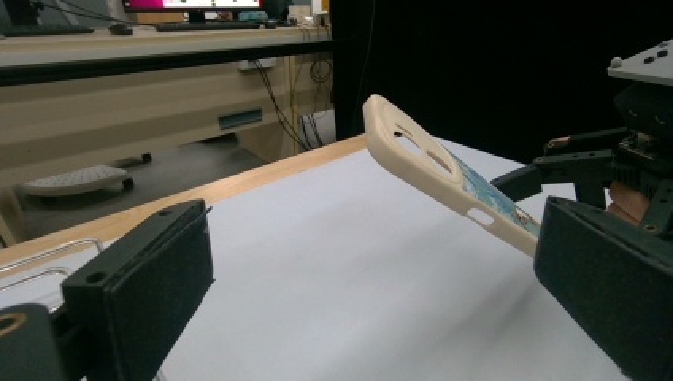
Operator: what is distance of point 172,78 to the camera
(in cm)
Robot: Around 131.5 cm.
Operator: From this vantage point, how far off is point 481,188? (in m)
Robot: Around 0.200 m.
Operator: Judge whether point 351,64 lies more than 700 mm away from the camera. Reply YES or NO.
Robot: YES
